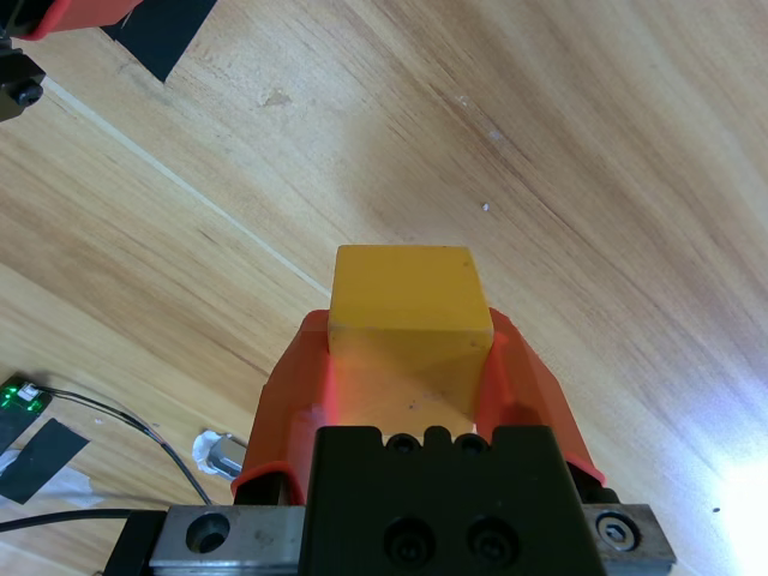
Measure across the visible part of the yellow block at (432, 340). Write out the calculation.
Real span ≈ 4.1 cm
Opposite edges: (329, 340), (491, 340)
Apparent span = 491 − 329 = 162 px
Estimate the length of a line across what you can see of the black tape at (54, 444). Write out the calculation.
Real span ≈ 2.5 cm
Opposite edges: (24, 448), (52, 476)
Apparent span = √((52 − 24)² + (476 − 448)²) = 40 px
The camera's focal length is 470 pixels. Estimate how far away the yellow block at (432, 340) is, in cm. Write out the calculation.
Distance = focal length × real span / apparent span = 470 × 4.1 / 162 = 11.9 cm
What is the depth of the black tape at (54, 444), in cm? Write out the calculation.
Distance = focal length × real span / apparent span = 470 × 2.5 / 40 = 29.4 cm
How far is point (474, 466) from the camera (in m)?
0.076
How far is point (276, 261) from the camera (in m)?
0.214
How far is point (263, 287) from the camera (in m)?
0.221
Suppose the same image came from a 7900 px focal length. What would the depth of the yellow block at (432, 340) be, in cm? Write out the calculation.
Distance = focal length × real span / apparent span = 7900 × 4.1 / 162 = 199.9 cm
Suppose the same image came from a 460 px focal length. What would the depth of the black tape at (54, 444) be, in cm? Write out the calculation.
Distance = focal length × real span / apparent span = 460 × 2.5 / 40 = 28.8 cm
